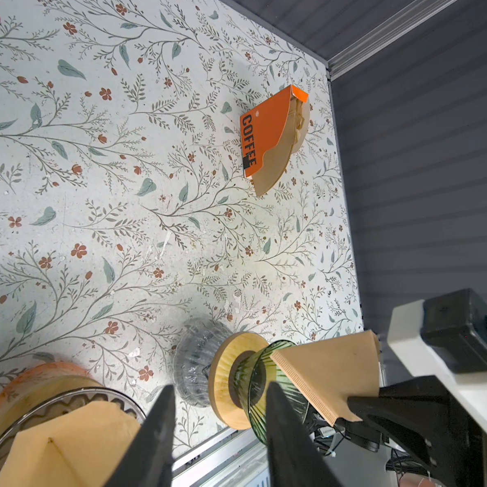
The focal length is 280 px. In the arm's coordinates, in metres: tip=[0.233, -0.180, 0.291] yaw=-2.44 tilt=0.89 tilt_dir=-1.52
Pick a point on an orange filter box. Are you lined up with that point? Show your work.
Orange filter box: at (275, 122)
Going straight down, the gripper lands at: (67, 333)
Gap right in the image ≈ 0.263 m
Gap up in the image ≈ 0.303 m
Image right, in the arm's axes = (cos(yaw), sin(yaw)) = (cos(-2.44), sin(-2.44)) = (-0.764, -0.645)
Image up, in the arm's axes = (-sin(yaw), cos(yaw)) = (0.645, -0.764)
Move = gap right × image right + gap up × image up = 0.263 × (-0.764, -0.645) + 0.303 × (0.645, -0.764) = (-0.005, -0.401) m
New position = tip + move = (0.233, -0.180) + (-0.005, -0.401) = (0.228, -0.581) m
Distance to move = √((-0.005)² + (-0.401)²) = 0.401 m
Lined up (within 0.02 m)? 0.401 ≥ 0.02, so no
